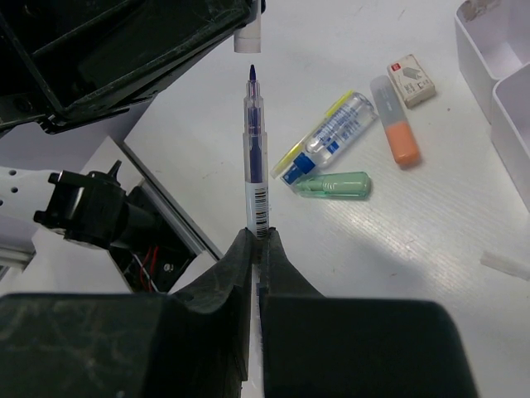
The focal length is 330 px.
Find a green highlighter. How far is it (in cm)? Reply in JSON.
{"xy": [354, 186], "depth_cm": 34.0}
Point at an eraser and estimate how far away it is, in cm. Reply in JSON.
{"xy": [412, 83], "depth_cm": 34.5}
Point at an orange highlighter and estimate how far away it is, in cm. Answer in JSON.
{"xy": [403, 147], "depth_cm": 32.3}
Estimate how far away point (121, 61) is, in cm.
11.9
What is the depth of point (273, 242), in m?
0.124
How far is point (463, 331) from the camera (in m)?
0.259
